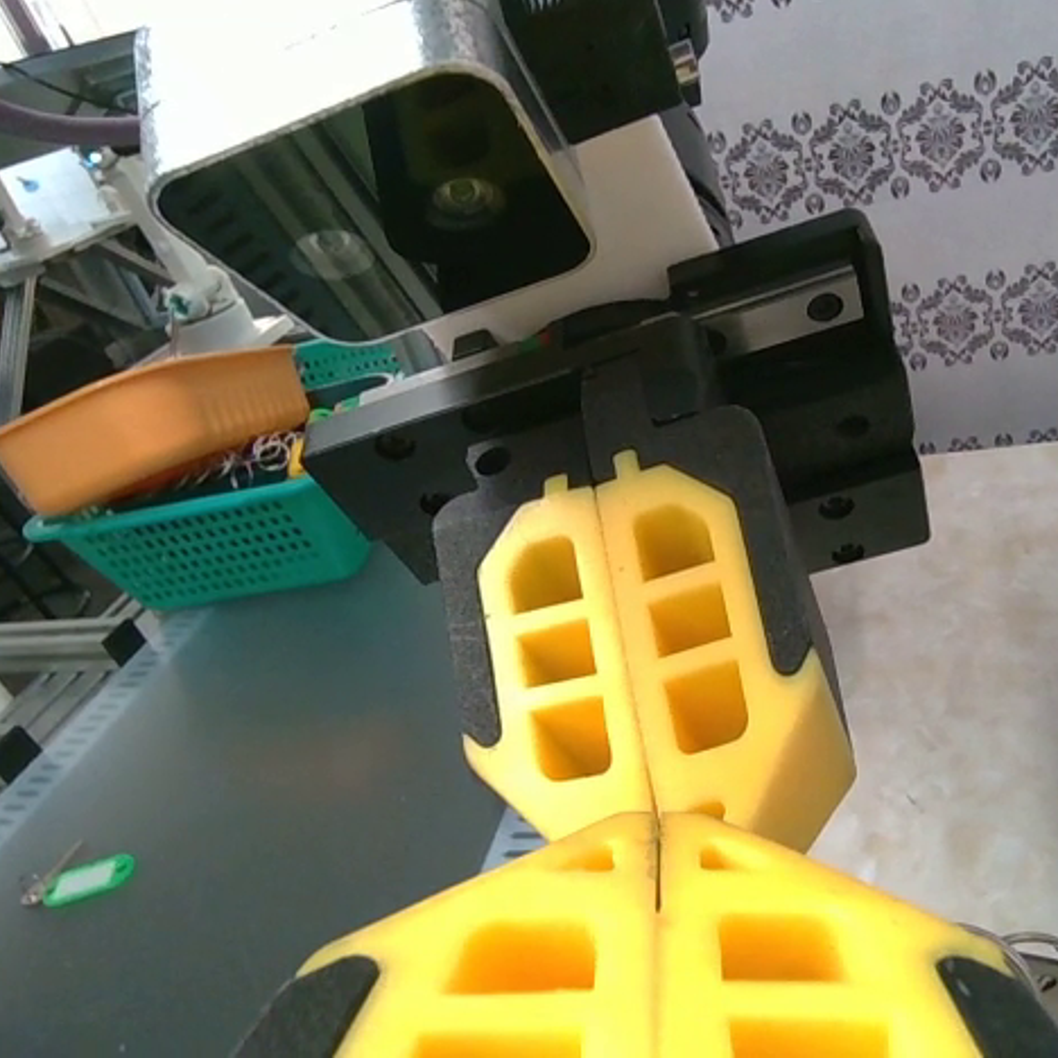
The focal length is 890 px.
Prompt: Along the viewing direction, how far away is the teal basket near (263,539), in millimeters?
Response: roughly 663 millimeters

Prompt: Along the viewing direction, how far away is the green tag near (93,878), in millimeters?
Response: roughly 494 millimeters

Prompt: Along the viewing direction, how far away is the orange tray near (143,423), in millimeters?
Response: roughly 615 millimeters

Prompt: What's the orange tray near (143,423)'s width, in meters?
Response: roughly 0.074 meters

